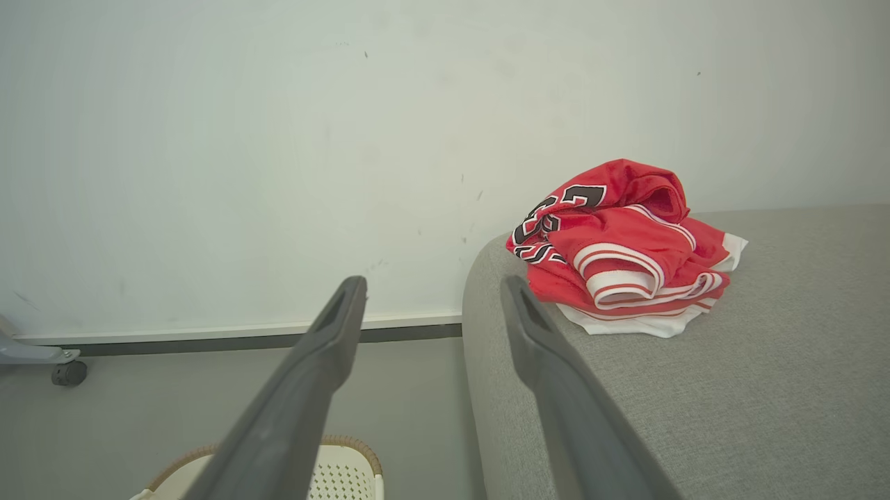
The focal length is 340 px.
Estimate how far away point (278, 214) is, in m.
0.646
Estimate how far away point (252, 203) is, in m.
0.634
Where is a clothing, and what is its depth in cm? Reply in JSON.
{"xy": [631, 262], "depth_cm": 27.4}
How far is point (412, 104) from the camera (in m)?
0.565
